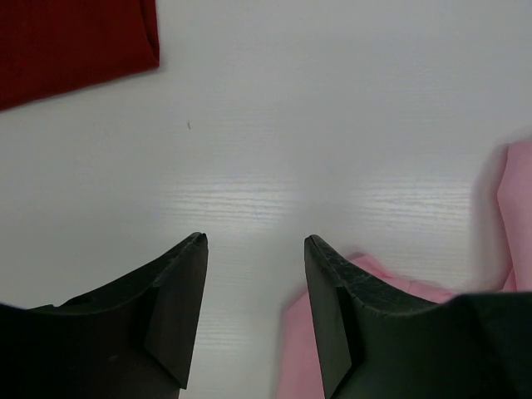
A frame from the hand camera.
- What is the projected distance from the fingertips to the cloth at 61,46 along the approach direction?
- ~215 mm
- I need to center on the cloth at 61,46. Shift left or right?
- Left
